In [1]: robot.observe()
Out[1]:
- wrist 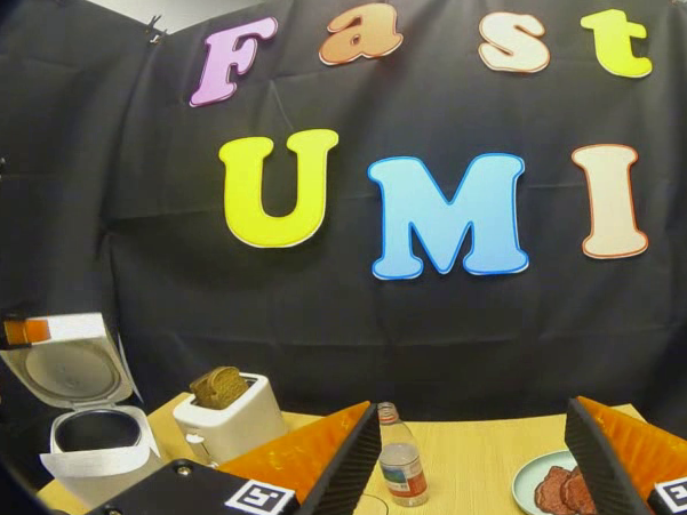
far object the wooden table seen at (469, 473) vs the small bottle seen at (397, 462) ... wooden table
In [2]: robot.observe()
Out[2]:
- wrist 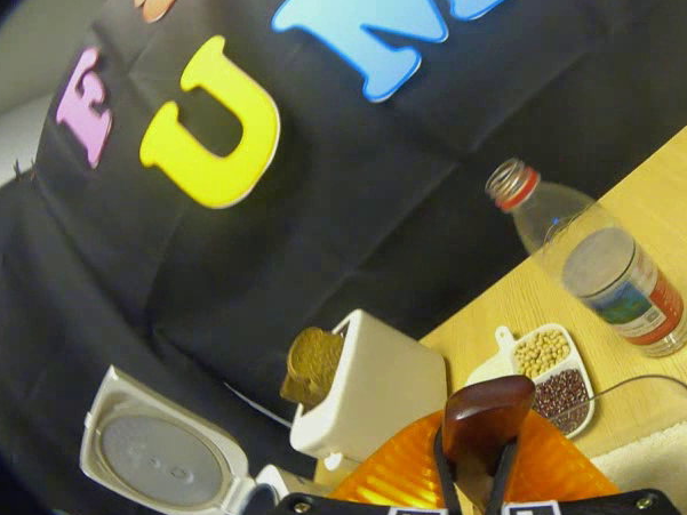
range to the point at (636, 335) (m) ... 0.215
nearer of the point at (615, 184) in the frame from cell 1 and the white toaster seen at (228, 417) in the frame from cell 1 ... white toaster seen at (228, 417) in the frame from cell 1
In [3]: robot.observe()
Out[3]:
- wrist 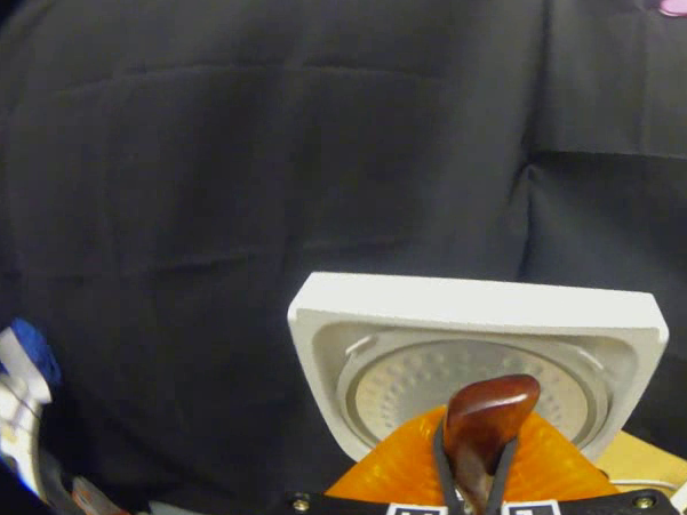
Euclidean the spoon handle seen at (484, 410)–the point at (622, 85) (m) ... 0.638
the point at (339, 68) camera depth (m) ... 0.615
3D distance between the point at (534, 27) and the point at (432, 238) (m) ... 0.534
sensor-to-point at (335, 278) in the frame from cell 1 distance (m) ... 0.863
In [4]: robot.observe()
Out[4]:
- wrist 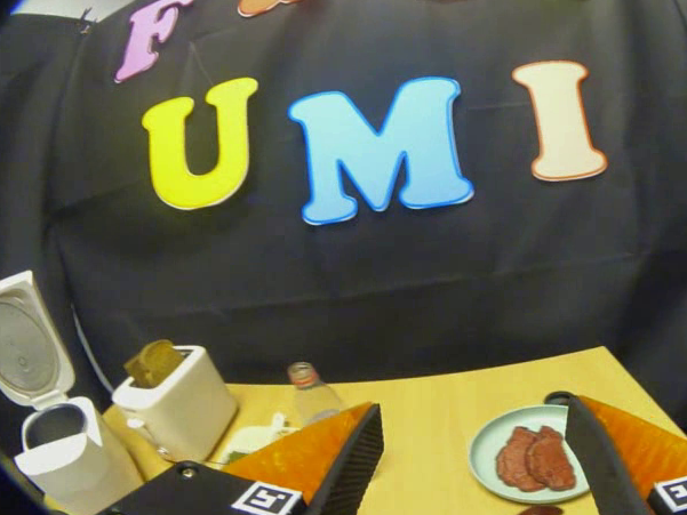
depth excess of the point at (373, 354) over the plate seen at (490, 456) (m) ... 0.382
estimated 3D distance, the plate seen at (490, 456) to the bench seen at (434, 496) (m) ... 0.101
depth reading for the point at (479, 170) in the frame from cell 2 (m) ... 0.545
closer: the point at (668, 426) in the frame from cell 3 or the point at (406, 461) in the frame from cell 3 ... point at (406, 461) in the frame from cell 3
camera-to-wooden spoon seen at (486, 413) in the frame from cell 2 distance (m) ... 0.087
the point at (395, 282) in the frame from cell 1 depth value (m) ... 0.819
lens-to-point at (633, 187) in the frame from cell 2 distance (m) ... 0.376
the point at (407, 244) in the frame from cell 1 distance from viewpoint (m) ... 0.809
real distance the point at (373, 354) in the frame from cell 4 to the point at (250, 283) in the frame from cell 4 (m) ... 0.322
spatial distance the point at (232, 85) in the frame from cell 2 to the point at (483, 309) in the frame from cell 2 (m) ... 0.649
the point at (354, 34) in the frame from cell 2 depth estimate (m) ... 0.507
